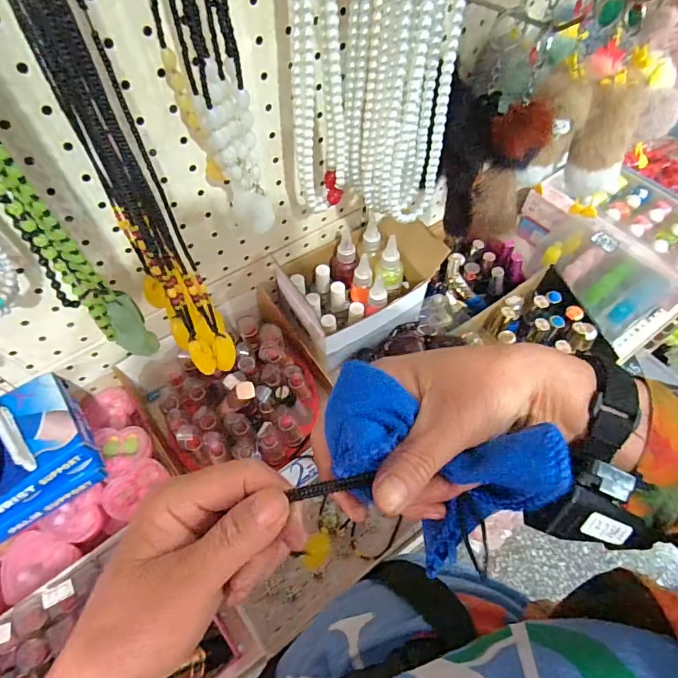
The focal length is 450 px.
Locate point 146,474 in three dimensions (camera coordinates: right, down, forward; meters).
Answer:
(-0.181, 0.127, 0.421)

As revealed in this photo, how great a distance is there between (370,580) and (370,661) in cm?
9.6

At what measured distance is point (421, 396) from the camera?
224mm

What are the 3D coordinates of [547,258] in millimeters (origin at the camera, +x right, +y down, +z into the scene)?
(304, -118, 653)

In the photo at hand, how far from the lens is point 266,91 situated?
1.162ft

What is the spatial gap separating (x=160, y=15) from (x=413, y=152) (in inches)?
7.90

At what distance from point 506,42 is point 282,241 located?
0.940 feet

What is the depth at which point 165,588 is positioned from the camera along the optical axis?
18.5cm

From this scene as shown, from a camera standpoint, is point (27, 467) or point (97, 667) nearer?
point (97, 667)

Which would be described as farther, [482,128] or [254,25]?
[482,128]

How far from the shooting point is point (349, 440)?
21.0cm

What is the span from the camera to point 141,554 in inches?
7.68

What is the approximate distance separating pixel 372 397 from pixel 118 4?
0.880 ft

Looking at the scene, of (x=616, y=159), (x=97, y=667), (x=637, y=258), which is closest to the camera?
(x=97, y=667)

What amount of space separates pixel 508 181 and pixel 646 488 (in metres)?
0.262

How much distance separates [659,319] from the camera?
2.236ft

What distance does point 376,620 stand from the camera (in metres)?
0.319

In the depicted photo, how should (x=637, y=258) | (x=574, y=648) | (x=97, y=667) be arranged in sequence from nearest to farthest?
1. (x=97, y=667)
2. (x=574, y=648)
3. (x=637, y=258)

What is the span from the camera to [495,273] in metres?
0.635

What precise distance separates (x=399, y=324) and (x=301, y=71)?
0.310m

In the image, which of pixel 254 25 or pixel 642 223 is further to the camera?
pixel 642 223

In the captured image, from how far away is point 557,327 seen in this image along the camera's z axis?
0.593 meters

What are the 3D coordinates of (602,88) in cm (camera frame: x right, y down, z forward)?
(22.9, -21.8, 39.1)
